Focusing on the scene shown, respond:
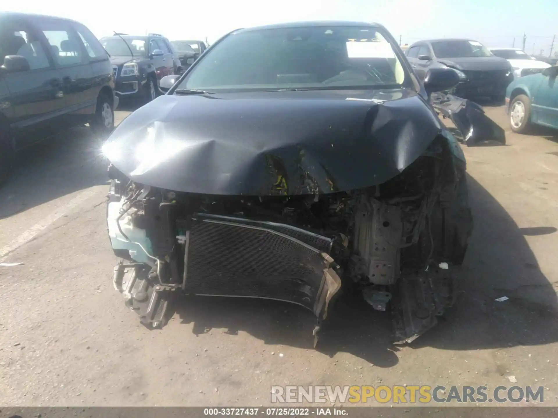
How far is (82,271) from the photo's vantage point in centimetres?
342

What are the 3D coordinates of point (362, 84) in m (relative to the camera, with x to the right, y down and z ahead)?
(0.60, -0.89, 3.11)

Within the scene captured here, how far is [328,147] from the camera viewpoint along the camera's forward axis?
223 cm

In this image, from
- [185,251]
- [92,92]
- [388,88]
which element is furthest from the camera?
[92,92]

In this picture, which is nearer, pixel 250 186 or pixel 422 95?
pixel 250 186

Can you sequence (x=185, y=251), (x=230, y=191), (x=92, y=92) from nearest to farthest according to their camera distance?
(x=230, y=191) < (x=185, y=251) < (x=92, y=92)

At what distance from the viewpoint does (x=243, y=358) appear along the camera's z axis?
251 cm

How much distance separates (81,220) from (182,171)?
103 inches

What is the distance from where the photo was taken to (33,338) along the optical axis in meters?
2.70

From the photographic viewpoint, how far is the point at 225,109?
2.60 meters

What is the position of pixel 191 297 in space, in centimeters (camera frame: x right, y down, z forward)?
(-61, 62, 305)

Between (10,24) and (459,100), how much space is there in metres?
6.86

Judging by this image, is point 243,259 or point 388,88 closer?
point 243,259

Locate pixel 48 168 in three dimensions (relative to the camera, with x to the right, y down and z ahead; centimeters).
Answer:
(-323, -57, 611)

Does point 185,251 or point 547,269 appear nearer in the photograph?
point 185,251

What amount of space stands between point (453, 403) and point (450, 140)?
1495 mm

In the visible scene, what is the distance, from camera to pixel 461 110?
24.1 feet

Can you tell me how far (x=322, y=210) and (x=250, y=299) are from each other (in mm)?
873

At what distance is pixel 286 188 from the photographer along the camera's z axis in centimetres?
219

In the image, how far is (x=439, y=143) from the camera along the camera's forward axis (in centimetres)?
249

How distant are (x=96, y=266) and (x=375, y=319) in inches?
87.2

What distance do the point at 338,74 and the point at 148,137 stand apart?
155 centimetres

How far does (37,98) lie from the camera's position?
5.64m
